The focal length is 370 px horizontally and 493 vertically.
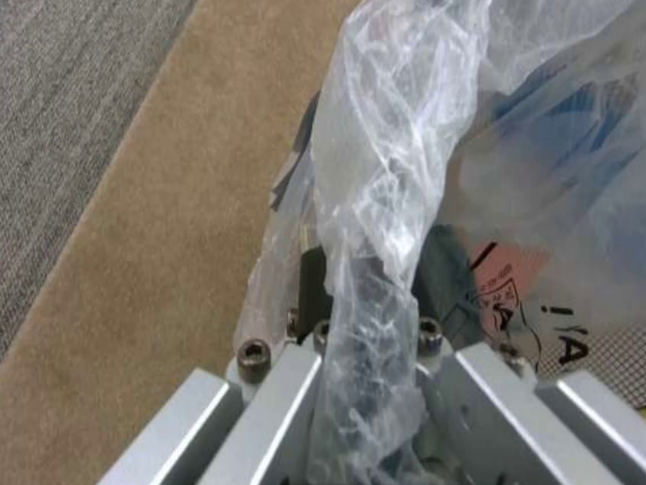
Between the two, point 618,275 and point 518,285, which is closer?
point 618,275

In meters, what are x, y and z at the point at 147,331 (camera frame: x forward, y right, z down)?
(0.431, -0.205, 0.078)

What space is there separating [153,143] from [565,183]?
1.595 feet

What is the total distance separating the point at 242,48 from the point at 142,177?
0.819 feet

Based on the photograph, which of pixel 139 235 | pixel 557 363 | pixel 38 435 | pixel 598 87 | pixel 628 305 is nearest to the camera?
pixel 598 87

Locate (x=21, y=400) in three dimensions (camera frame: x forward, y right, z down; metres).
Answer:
(0.366, -0.303, 0.119)

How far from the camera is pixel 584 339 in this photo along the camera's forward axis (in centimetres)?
21.4

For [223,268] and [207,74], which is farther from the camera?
[207,74]

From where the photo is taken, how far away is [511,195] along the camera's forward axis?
0.21 metres

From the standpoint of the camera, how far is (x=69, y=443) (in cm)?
37.0

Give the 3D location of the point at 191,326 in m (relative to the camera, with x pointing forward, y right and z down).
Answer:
(0.451, -0.159, 0.077)

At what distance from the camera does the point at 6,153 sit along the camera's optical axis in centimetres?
44.0

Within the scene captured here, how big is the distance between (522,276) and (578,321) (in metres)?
0.03

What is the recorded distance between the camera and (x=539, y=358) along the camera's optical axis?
231mm

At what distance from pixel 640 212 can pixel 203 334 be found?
0.41m

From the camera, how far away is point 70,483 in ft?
1.18

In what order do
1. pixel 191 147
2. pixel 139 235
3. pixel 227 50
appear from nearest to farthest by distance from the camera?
pixel 139 235 < pixel 191 147 < pixel 227 50

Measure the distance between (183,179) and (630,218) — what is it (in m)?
0.47

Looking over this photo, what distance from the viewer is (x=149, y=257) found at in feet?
1.50

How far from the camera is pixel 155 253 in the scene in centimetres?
46.3

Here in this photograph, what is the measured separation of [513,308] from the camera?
0.24 m

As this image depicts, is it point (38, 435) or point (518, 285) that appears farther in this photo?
point (38, 435)

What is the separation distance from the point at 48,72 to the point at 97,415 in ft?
1.15
